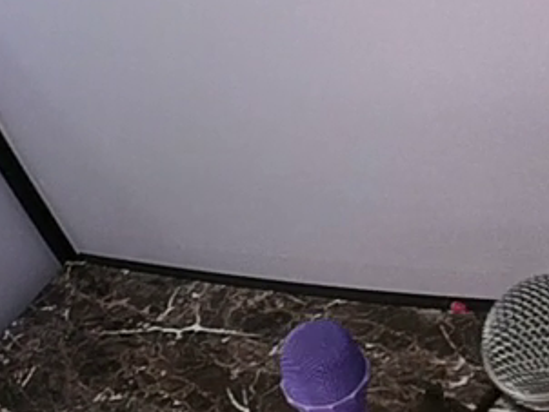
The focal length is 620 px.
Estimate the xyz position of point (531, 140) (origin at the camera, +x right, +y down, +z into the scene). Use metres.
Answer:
(0.257, -0.058, 0.585)

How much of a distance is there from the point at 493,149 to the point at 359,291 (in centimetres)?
30.0

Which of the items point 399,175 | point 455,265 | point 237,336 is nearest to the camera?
point 399,175

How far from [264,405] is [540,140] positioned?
1.403 feet

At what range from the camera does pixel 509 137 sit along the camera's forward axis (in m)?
0.595

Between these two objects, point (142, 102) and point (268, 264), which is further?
point (268, 264)

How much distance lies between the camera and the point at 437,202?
2.261 feet

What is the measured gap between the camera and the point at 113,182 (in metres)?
0.932

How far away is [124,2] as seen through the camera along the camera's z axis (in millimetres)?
684

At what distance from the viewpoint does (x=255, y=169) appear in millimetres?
780

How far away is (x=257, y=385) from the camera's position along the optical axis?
753 millimetres

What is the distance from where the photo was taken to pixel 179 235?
3.109 ft

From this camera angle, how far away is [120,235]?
3.380 ft

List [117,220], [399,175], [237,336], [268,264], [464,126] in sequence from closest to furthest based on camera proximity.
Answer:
1. [464,126]
2. [399,175]
3. [237,336]
4. [268,264]
5. [117,220]

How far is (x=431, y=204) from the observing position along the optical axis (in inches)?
27.39

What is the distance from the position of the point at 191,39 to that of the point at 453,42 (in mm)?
295

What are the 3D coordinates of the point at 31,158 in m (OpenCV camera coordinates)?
(-0.413, -0.077, 1.006)

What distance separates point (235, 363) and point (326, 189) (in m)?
0.252

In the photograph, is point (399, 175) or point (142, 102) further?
point (142, 102)

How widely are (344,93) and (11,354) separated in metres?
0.676

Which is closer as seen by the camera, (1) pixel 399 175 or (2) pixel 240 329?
(1) pixel 399 175

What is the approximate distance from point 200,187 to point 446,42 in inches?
16.19

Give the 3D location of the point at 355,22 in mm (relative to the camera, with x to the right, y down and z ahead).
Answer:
(81, -174, 583)
